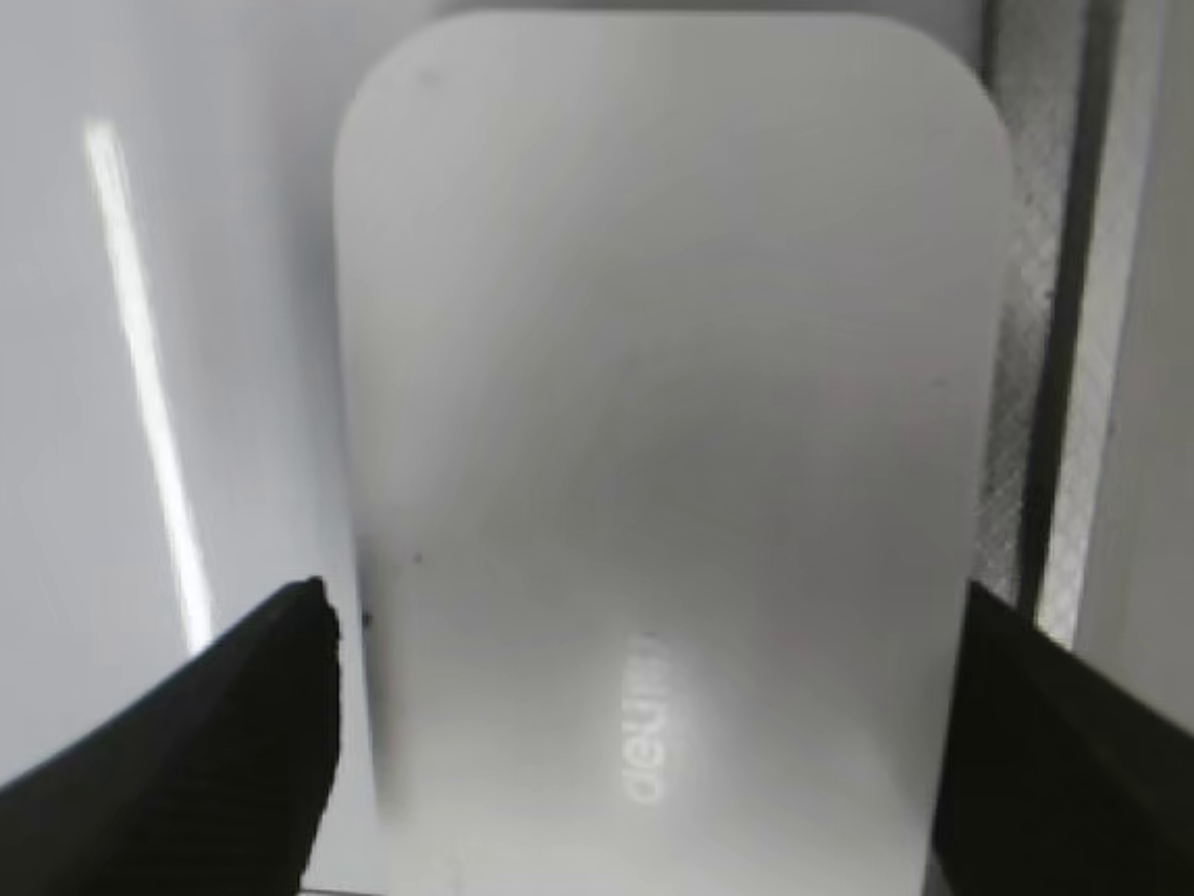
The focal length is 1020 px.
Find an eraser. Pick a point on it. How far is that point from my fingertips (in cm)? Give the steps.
Where the fingertips would meet: pixel (616, 641), depth ~ 12.1 cm
Eraser: pixel (666, 485), depth ~ 9.7 cm
Forward = object depth - fingertip depth = 9.7 - 12.1 = -2.4 cm
Right of the fingertips ~ 0.5 cm
Down from the fingertips ~ -2.0 cm
Straight-line distance = sqrt(forward**2 + right**2 + down**2) = sqrt((-2.4)**2 + 0.5**2 + (-2.0)**2) = 3.2 cm
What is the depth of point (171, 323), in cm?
14.1
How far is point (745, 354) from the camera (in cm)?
9.3
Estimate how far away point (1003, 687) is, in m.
0.094
